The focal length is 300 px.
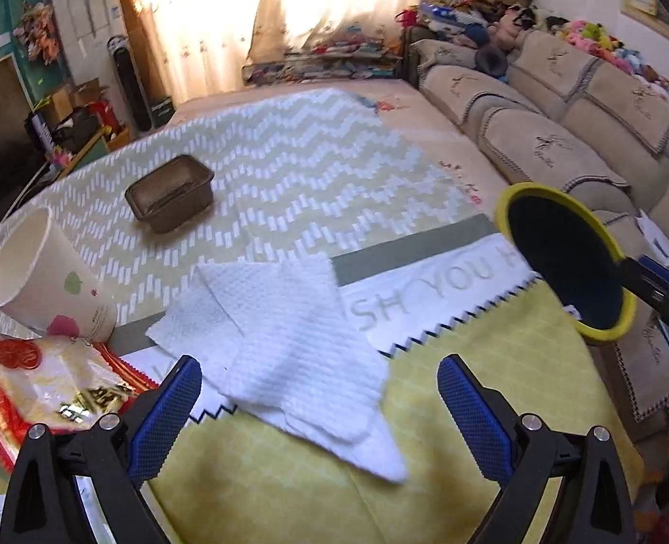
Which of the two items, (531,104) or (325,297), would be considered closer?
(325,297)

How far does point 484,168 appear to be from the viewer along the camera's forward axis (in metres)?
1.198

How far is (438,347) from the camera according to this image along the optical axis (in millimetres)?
157

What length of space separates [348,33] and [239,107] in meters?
2.503

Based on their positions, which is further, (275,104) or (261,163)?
(275,104)

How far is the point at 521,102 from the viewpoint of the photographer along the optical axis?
120.8cm

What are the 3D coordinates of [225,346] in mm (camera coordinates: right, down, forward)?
(-61, 42, 155)

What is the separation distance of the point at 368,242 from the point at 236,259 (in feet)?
0.299

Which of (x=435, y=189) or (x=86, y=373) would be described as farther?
(x=435, y=189)

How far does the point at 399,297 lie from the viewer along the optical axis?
6.95 inches

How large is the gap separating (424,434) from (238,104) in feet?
7.129

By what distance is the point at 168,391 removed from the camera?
0.078m

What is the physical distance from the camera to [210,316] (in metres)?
0.165

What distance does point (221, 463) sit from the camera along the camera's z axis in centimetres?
11.5

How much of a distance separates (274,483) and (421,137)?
5.080ft

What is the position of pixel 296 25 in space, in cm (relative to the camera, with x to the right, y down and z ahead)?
(-28.2, -215.8, 190.3)

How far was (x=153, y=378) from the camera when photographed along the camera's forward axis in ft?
0.457

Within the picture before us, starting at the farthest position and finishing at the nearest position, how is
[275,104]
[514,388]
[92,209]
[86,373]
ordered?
1. [275,104]
2. [92,209]
3. [514,388]
4. [86,373]

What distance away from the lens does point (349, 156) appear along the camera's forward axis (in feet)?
0.865

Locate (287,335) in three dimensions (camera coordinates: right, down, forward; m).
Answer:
(-0.023, 0.031, 0.142)

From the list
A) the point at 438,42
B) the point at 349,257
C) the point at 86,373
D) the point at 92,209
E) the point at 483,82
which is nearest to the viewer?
the point at 86,373

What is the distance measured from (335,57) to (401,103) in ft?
2.600

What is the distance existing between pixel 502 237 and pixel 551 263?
0.277m
